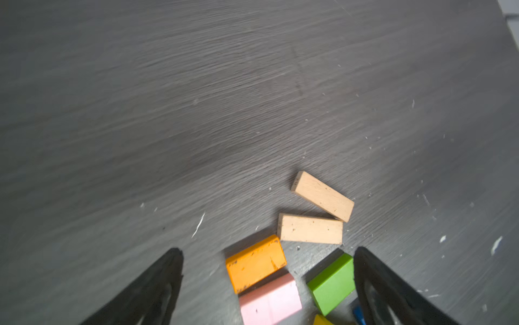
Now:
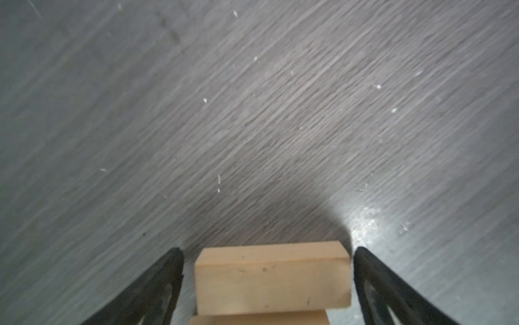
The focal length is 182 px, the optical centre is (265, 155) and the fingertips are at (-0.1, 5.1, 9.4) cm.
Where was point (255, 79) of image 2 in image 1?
[326, 118]
